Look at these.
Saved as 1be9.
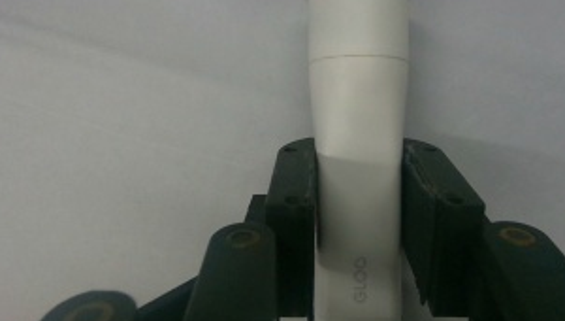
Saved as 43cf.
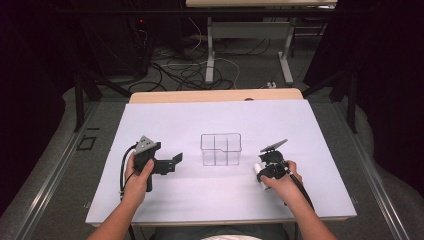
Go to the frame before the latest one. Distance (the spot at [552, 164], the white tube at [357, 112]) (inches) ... 2.3
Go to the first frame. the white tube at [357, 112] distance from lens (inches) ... 3.3
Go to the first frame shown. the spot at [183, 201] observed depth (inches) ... 5.0
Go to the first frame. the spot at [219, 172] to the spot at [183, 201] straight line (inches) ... 0.6
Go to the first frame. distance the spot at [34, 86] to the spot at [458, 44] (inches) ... 5.1
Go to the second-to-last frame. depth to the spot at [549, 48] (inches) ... 3.9
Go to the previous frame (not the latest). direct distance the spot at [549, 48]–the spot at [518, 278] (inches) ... 2.8
